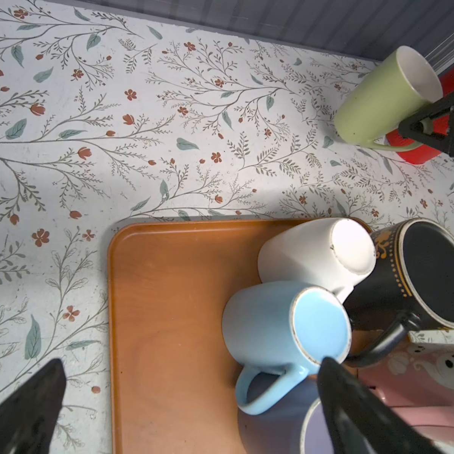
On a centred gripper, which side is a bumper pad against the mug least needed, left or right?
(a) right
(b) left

b

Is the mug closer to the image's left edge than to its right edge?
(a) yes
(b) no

b

